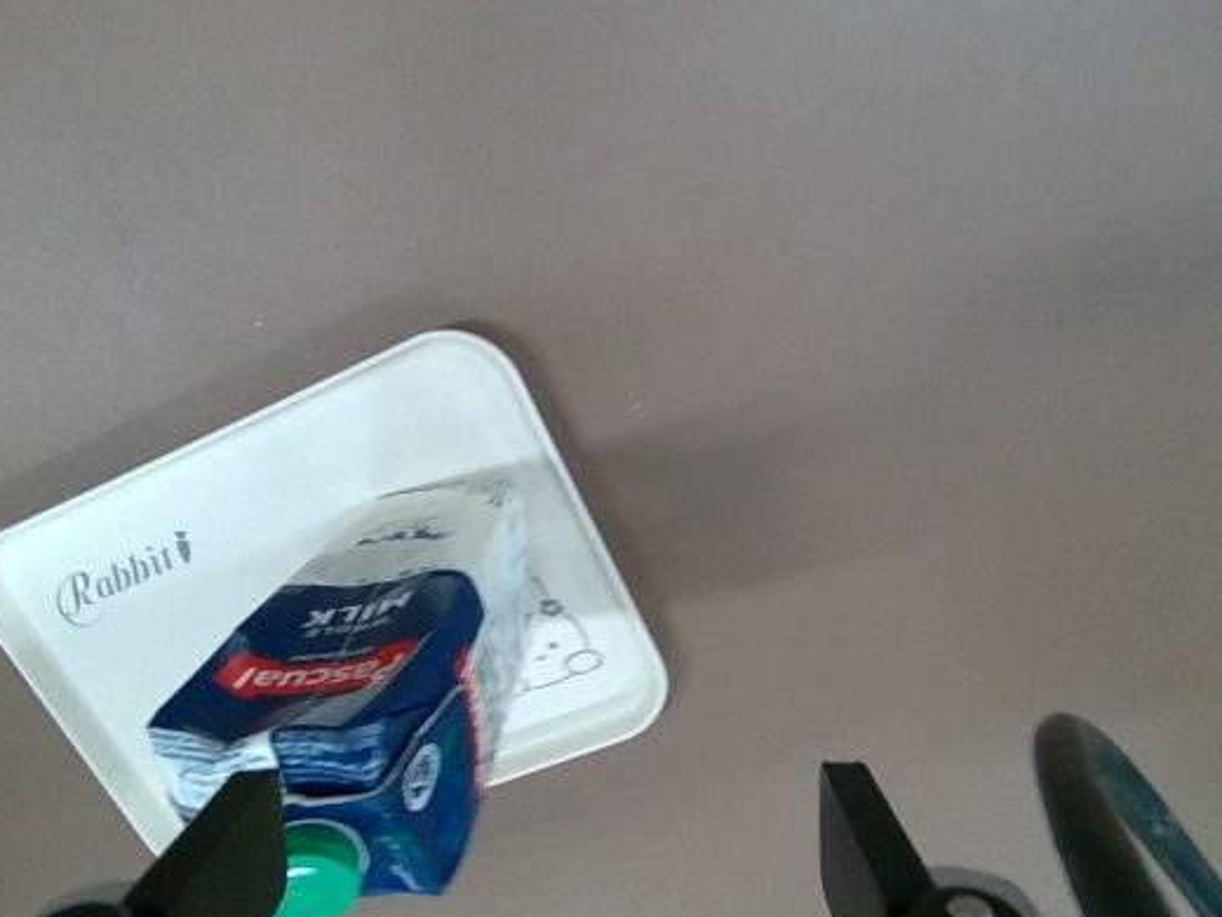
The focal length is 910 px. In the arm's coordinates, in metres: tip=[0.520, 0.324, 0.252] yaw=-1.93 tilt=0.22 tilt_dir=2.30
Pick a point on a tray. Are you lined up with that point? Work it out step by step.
Tray: at (118, 586)
Where the gripper would land: (641, 406)
Error right in the picture ≈ -0.256 m
Error up in the picture ≈ -0.092 m
Picture right, in the arm's axes = (cos(yaw), sin(yaw)) = (cos(-1.93), sin(-1.93)) = (-0.352, -0.936)
Picture up, in the arm's axes = (-sin(yaw), cos(yaw)) = (0.936, -0.352)
Move = error right × picture right + error up × picture up = -0.256 × (-0.352, -0.936) + (-0.092) × (0.936, -0.352) = (0.004, 0.272) m
Target = tip + move = (0.520, 0.324) + (0.004, 0.272) = (0.524, 0.596) m
Length of the move = √(0.004² + 0.272²) = 0.272 m
Lined up (within 0.02 m)? 0.272 ≥ 0.02, so no
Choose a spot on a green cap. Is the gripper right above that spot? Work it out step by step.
Green cap: at (327, 873)
Where the gripper would land: (641, 406)
Error right in the picture ≈ -0.067 m
Error up in the picture ≈ -0.066 m
Picture right, in the arm's axes = (cos(yaw), sin(yaw)) = (cos(-1.93), sin(-1.93)) = (-0.352, -0.936)
Picture up, in the arm's axes = (-sin(yaw), cos(yaw)) = (0.936, -0.352)
Move = error right × picture right + error up × picture up = -0.067 × (-0.352, -0.936) + (-0.066) × (0.936, -0.352) = (-0.038, 0.086) m
Target = tip + move = (0.520, 0.324) + (-0.038, 0.086) = (0.482, 0.410) m
Length of the move = √((-0.038)² + 0.086²) = 0.094 m
Lined up (within 0.02 m)? 0.094 ≥ 0.02, so no
